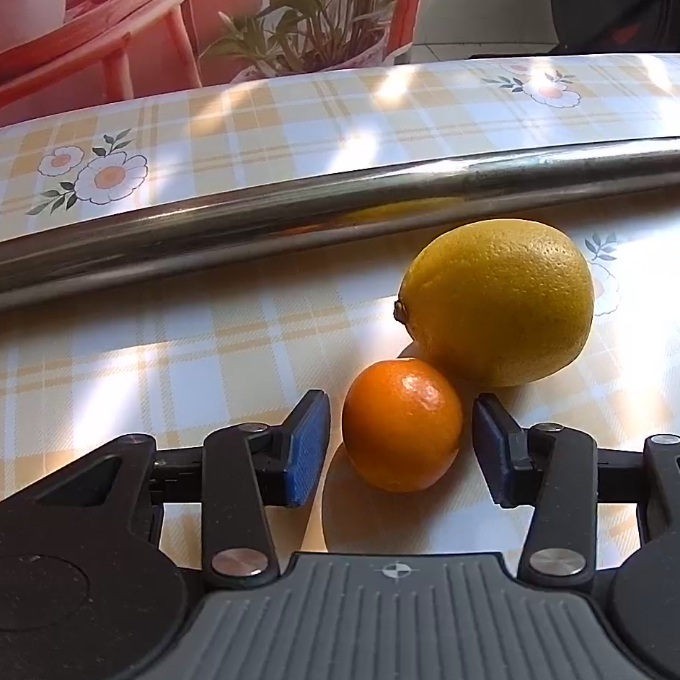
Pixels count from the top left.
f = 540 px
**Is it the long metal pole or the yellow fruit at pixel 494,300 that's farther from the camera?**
the long metal pole

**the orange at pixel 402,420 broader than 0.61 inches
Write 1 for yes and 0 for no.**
1

